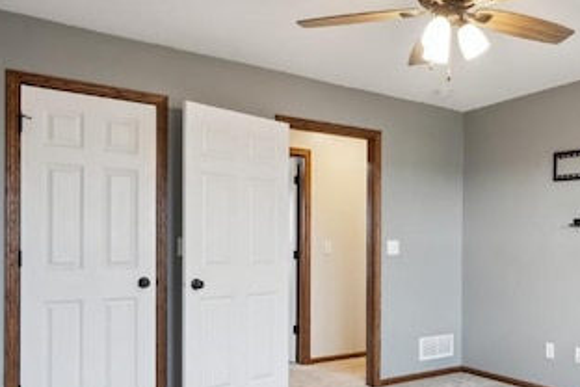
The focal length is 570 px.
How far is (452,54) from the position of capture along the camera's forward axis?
143 inches

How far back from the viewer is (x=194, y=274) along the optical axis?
142 inches

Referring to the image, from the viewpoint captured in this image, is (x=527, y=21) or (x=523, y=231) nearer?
(x=527, y=21)

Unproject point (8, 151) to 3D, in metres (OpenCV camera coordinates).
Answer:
(-1.47, -0.20, 3.41)

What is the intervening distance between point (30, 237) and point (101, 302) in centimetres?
52

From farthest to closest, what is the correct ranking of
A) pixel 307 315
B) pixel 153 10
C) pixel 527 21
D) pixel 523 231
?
1. pixel 307 315
2. pixel 523 231
3. pixel 153 10
4. pixel 527 21

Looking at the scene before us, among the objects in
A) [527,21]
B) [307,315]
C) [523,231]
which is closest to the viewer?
[527,21]

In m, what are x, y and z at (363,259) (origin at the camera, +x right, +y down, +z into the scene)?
(0.79, 0.70, 5.91)

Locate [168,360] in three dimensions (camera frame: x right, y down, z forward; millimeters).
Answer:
(-749, 1065, 3719)

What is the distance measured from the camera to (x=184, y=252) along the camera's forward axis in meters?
3.60

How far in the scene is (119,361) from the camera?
11.7ft

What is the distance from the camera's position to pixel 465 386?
14.2ft

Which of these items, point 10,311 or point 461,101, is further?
point 461,101

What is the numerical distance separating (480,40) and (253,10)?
1306mm

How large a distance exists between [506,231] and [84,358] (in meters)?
3.22

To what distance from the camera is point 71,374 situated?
3.44 metres

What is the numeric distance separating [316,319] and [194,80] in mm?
2715

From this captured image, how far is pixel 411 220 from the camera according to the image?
4.75 m

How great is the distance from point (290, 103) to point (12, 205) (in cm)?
189

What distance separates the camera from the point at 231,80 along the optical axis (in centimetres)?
409

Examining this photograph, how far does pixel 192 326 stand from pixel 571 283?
2709 millimetres

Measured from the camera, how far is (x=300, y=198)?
5.73 metres
